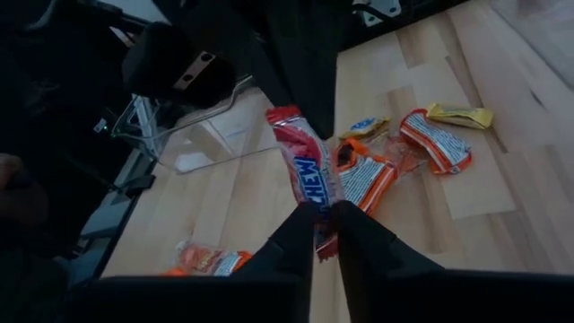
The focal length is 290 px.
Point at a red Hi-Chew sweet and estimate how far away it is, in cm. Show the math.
Location: (316, 184)
Opposite edges: (292, 186), (336, 170)
Apparent span = √((336 - 292)² + (186 - 170)²) = 47 px
Real span ≈ 1.8 cm
Distance = focal length · real span / apparent span = 290 · 1.8 / 47 = 11.1 cm
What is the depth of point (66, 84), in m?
0.667
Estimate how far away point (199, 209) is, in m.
0.377
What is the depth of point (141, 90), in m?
0.164
